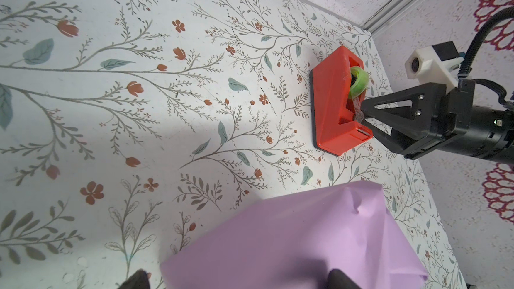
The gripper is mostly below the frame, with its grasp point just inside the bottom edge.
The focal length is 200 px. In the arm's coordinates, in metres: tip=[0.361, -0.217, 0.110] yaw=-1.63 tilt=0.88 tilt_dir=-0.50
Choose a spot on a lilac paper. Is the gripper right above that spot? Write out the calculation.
Lilac paper: pixel (294, 253)
Going straight down, the gripper lands at: (184, 258)
Gap right in the picture ≈ 0.024 m
Gap up in the picture ≈ 0.011 m
Picture right, in the arm's axes = (cos(yaw), sin(yaw)) = (cos(-1.63), sin(-1.63)) = (-0.059, -0.998)
Picture up, in the arm's axes = (-sin(yaw), cos(yaw)) = (0.998, -0.059)
Move = gap right · picture right + gap up · picture up = 0.024 · (-0.059, -0.998) + 0.011 · (0.998, -0.059) = (0.010, -0.025) m
Goal = tip + move = (0.361, -0.217) + (0.010, -0.025) = (0.371, -0.242) m
Distance to move = √(0.010² + (-0.025)²) = 0.027 m
Lined up (within 0.02 m)? 0.027 ≥ 0.02, so no
